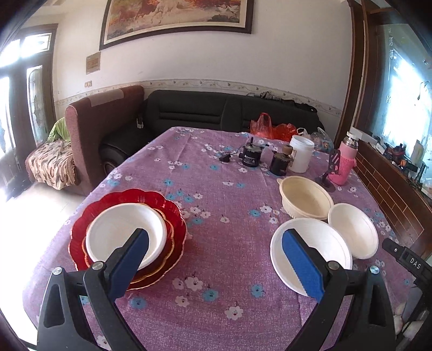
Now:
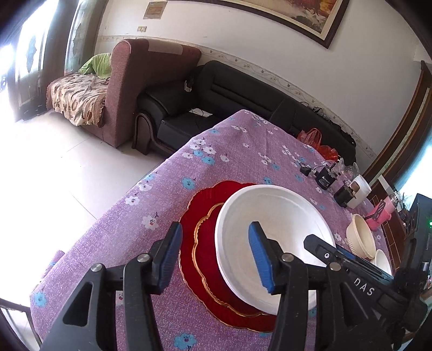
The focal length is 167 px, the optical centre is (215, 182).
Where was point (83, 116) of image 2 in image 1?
[61, 179]
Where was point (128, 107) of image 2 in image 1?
[94, 160]
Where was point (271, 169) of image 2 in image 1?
[178, 170]
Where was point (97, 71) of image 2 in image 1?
[63, 135]
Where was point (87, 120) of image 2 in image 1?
[66, 182]
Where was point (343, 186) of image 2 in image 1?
[273, 155]
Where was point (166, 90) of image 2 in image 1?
[120, 134]
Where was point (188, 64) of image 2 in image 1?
[133, 103]
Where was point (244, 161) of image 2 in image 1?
[148, 174]
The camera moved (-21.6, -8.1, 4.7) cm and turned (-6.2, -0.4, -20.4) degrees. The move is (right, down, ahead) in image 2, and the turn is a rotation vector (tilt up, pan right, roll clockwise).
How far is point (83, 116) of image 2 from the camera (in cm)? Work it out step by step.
Match in image 1: (61, 179)
Lens distortion: too large to triangulate
Estimated depth ≈ 104.6 cm
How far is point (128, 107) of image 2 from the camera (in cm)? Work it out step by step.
Match in image 1: (94, 160)
Lens distortion: too large to triangulate
Estimated depth ≈ 105.7 cm
